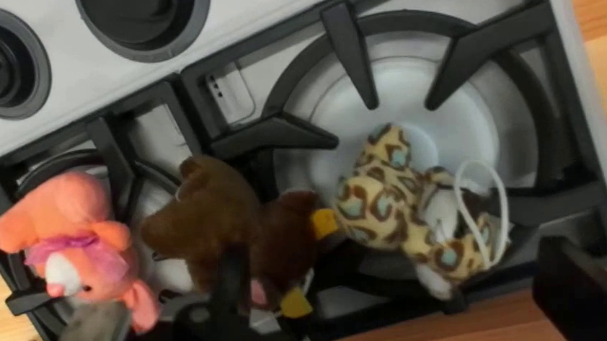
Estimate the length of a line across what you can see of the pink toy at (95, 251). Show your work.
Real span ≈ 4.3 cm
Endpoints: (51, 298), (122, 223)
Span in pixels = √((122 − 51)² + (298 − 223)²) = 103 px
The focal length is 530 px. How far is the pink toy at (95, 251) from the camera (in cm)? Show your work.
Distance from the camera = focal length × real span ÷ span in pixels = 530 × 4.3 ÷ 103 = 22.1 cm
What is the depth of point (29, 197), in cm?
22.7
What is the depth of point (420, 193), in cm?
18.5
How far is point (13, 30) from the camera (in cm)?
23.3
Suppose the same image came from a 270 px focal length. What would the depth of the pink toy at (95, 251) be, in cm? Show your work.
Distance from the camera = focal length × real span ÷ span in pixels = 270 × 4.3 ÷ 103 = 11.3 cm
